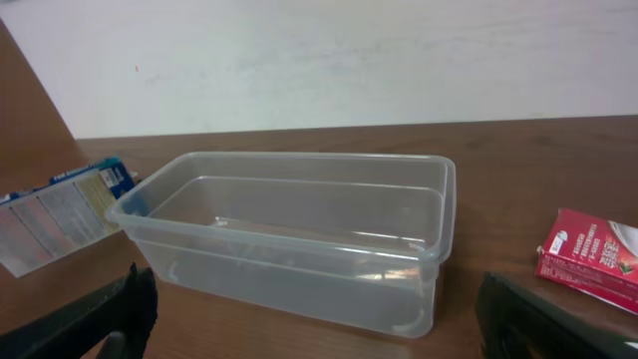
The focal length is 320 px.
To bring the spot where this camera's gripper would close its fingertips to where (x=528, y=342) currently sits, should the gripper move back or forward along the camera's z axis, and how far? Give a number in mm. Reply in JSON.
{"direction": "back", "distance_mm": 21}

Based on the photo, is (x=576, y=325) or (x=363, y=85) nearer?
(x=576, y=325)

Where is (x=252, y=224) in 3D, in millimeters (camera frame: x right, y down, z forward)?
(-81, 60, 413)

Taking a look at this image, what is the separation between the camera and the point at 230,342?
0.28 metres

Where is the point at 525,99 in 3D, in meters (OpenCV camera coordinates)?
(0.339, -0.128, 0.518)

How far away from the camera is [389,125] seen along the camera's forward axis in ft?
2.00

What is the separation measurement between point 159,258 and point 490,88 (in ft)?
1.76

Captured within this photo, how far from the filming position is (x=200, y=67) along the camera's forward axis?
26.65 inches

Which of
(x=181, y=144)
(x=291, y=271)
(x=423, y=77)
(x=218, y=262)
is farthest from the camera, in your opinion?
(x=181, y=144)

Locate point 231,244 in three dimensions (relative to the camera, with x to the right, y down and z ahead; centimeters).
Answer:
(-6.7, 5.3, 25.8)

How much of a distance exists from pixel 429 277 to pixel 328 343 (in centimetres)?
10.9

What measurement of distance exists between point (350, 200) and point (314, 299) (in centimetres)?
11.7

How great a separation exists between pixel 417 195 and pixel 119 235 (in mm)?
404

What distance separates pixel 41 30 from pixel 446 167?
974 millimetres

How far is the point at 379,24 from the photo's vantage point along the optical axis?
0.53 meters

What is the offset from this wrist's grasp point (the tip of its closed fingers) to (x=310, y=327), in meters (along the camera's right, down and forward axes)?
(-0.005, 0.093, 0.182)

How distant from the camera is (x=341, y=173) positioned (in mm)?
330

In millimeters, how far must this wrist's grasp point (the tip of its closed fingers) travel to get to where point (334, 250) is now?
121

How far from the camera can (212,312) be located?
309mm

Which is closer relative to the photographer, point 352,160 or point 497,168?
point 352,160

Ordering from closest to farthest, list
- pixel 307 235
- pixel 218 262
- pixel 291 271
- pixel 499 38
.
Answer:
1. pixel 291 271
2. pixel 218 262
3. pixel 307 235
4. pixel 499 38

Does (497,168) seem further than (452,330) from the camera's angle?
Yes

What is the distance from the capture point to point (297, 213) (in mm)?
382

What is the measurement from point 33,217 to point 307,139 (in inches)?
16.59

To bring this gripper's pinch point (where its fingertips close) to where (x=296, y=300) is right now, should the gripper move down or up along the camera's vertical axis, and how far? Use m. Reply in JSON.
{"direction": "down", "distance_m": 0.069}

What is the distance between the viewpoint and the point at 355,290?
237 mm

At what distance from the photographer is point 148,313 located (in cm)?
9.1
